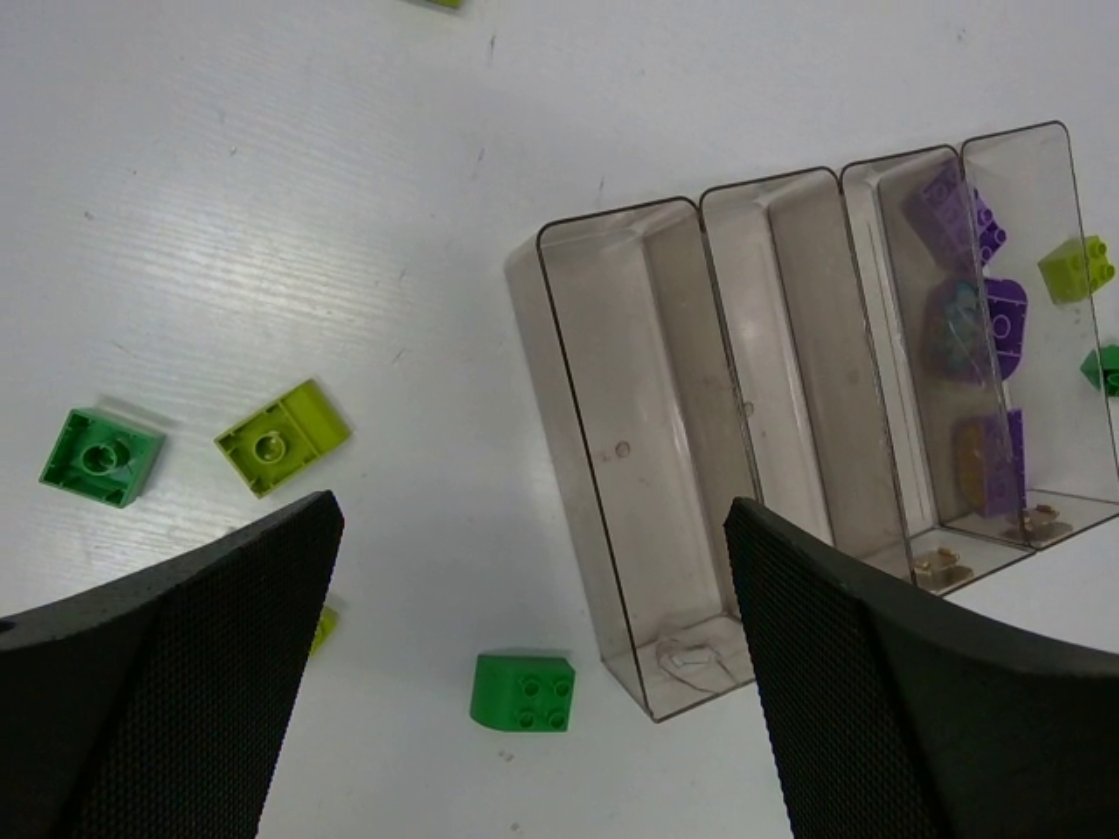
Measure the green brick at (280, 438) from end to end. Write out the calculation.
Physical size ≈ 4.8 cm
Edges: (237, 468), (331, 405)
Size in pixels = √((331 - 237)² + (468 - 405)²) = 113 px
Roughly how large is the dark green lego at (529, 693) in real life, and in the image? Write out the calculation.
Physical size ≈ 4.9 cm
Edges: (475, 691), (573, 696)
Size in pixels = √((573 - 475)² + (696 - 691)²) = 98 px
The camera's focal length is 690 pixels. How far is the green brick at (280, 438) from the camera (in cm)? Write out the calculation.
Depth = focal length × physical size / size in pixels = 690 × 4.8 / 113 = 29.3 cm
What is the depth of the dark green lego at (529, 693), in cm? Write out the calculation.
Depth = focal length × physical size / size in pixels = 690 × 4.9 / 98 = 34.5 cm
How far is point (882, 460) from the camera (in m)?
0.352
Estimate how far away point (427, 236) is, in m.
0.329
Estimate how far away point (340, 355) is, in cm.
32.0
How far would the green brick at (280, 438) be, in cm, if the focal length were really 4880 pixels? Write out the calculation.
Depth = focal length × physical size / size in pixels = 4880 × 4.8 / 113 = 207.3 cm
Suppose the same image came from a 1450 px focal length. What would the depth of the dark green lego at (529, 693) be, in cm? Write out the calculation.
Depth = focal length × physical size / size in pixels = 1450 × 4.9 / 98 = 72.5 cm
